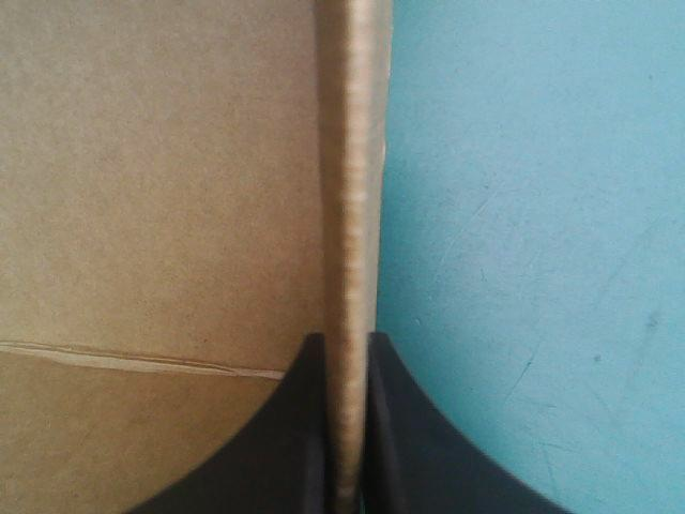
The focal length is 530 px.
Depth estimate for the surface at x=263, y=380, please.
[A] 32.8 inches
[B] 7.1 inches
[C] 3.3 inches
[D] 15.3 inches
[B]
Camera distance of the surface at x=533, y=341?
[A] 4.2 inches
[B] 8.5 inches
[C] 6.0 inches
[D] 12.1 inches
[D]
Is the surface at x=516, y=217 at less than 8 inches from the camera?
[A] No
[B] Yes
[A]
